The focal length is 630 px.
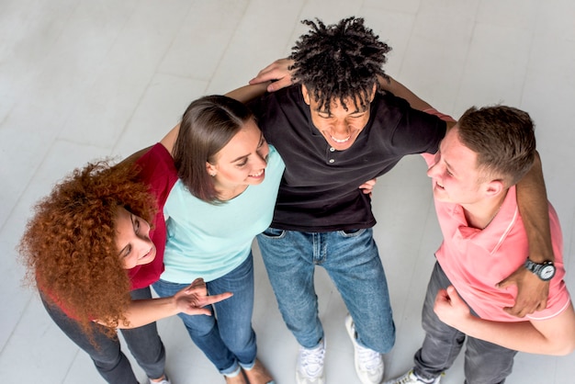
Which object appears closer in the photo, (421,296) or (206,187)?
(206,187)

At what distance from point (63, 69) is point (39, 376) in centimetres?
166

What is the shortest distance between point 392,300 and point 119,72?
6.14ft

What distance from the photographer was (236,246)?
2061 millimetres

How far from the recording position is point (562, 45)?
3188mm

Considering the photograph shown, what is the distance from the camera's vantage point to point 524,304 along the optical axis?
1.58m

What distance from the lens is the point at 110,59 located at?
3430 mm

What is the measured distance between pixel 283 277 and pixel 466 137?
2.78 ft

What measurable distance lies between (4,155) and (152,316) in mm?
1740

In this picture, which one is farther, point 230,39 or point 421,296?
point 230,39

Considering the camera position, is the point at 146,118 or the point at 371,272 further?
the point at 146,118

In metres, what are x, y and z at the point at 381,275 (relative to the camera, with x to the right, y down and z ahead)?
(0.32, 0.29, 2.19)

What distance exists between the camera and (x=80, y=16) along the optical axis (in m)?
3.61

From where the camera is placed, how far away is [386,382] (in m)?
2.43

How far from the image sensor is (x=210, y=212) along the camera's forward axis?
1.93 metres

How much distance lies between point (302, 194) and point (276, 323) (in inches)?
29.4

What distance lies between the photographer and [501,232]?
66.9 inches

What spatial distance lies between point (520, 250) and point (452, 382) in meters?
0.92

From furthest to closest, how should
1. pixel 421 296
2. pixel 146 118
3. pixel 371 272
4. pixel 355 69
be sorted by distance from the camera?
pixel 146 118 → pixel 421 296 → pixel 371 272 → pixel 355 69

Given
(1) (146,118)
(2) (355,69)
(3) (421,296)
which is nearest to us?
(2) (355,69)

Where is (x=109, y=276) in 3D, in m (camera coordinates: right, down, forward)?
(-0.46, 0.22, 1.63)

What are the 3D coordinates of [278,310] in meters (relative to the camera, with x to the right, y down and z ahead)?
(-0.04, 0.50, 2.65)

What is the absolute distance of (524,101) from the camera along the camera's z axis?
9.91ft
